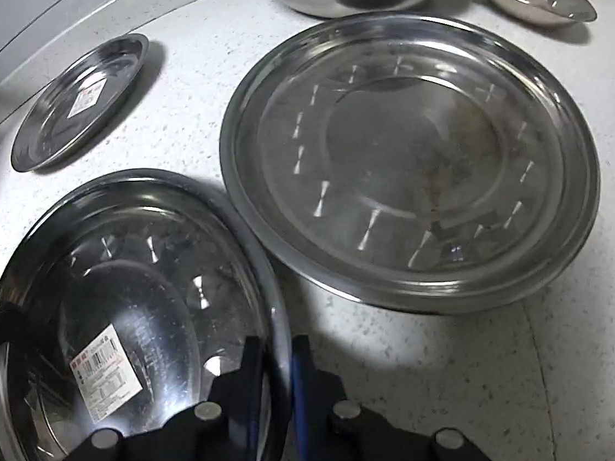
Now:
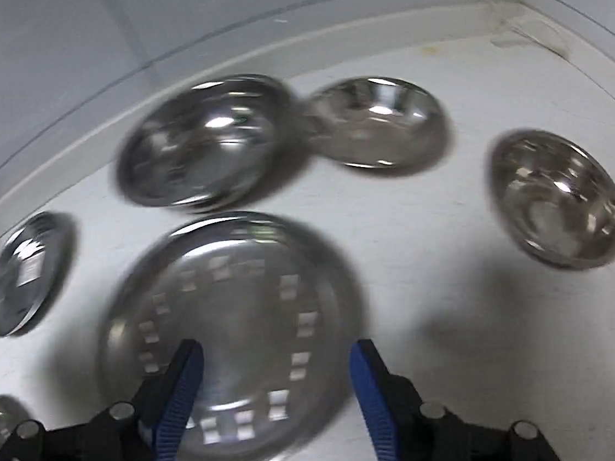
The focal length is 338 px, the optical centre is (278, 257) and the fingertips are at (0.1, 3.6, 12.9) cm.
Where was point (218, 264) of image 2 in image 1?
[395, 59]
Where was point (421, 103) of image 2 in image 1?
out of view
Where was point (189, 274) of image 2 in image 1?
[355, 65]
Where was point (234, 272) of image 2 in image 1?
[418, 69]
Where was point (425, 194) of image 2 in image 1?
[583, 62]
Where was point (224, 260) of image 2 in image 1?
[402, 57]
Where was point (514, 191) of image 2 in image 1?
out of view
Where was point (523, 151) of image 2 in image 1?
out of view
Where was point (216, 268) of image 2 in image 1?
[392, 63]
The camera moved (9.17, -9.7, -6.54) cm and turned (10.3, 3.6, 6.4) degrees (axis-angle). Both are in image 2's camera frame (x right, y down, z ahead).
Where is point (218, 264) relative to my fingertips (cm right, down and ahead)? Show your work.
Match in image 1: (395, 59)
Lens distortion: too large to triangulate
Depth by eye ≈ 25.2 cm
Right of the camera = (x − centre x) × depth / focal length = (218 − 278) × 25.2 / 338 = -4.5 cm
Down from the camera = (y − centre y) × depth / focal length = (264 − 257) × 25.2 / 338 = 0.5 cm
From the fingertips = (right, down, depth) − fingertips = (-4.5, 0.5, 25.2) − (0.1, 3.6, 12.9) = (-4.6, -3.1, 12.3) cm
Would closing now pinch that exact spot? no
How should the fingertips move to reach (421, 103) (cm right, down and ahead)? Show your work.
Match in image 1: out of view, so can't triangulate
Depth by eye ≈ 26.5 cm
Right of the camera ≈ 13.1 cm
Down from the camera ≈ -14.1 cm
From the fingertips = (right, down, depth) − fingertips = (13.1, -14.1, 26.5) − (0.1, 3.6, 12.9) = (13.0, -17.7, 13.6) cm
Would closing now pinch that exact spot? no
